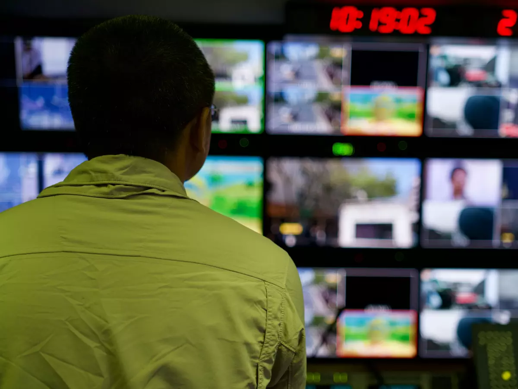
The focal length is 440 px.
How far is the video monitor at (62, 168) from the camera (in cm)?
186.6
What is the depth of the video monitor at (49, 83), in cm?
182.2
